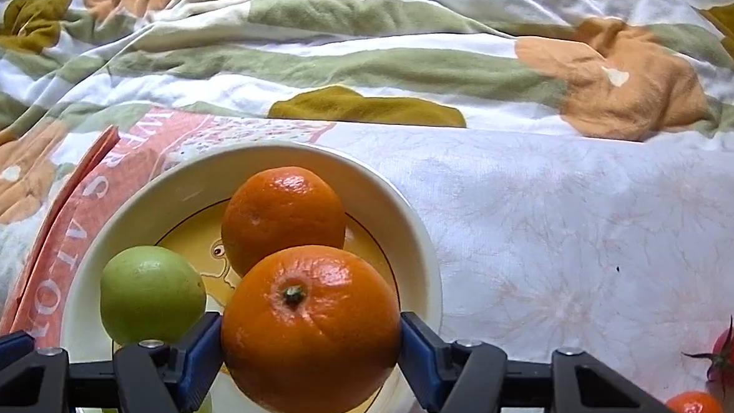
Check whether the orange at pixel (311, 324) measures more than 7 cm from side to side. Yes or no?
no

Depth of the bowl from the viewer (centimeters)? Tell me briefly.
The depth is 28.1 cm.

